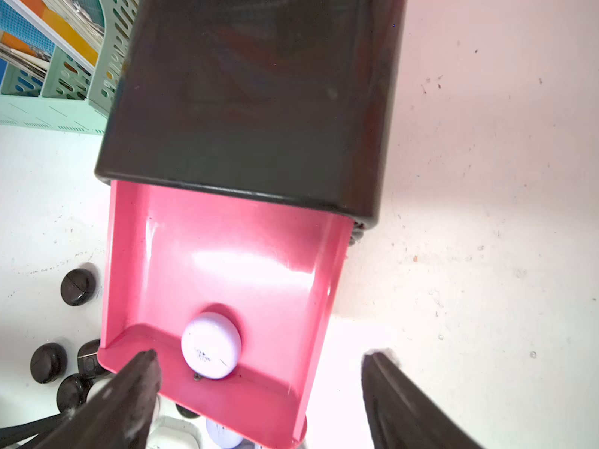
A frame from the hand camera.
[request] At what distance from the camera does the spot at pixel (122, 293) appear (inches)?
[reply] In this image, the depth of the spot at pixel (122, 293) is roughly 7.9 inches.
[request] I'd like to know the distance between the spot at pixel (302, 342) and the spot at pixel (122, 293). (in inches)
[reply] In the real scene, the spot at pixel (302, 342) and the spot at pixel (122, 293) are separated by 6.3 inches, point to point.
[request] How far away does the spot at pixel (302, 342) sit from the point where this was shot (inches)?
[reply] The depth of the spot at pixel (302, 342) is 7.6 inches.
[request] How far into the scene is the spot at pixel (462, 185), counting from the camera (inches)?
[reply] In this image, the depth of the spot at pixel (462, 185) is roughly 12.3 inches.
